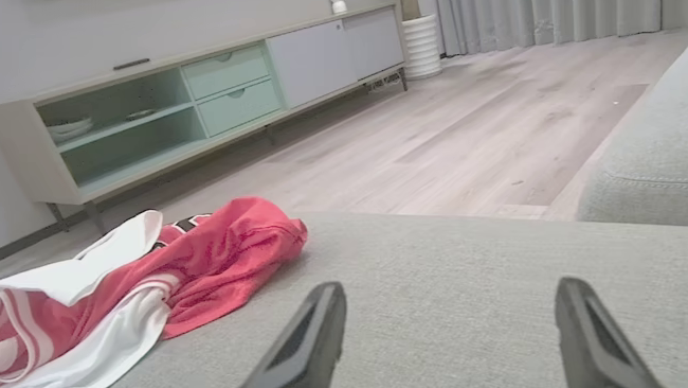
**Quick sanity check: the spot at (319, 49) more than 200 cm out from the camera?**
yes

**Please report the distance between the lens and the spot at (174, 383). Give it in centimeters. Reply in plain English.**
Somewhere near 33 cm.

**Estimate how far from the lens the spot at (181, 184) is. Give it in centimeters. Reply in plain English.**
243 cm, roughly.

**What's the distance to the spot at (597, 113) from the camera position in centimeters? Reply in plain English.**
It's roughly 186 cm from the lens.

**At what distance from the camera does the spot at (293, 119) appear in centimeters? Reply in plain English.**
About 320 cm.

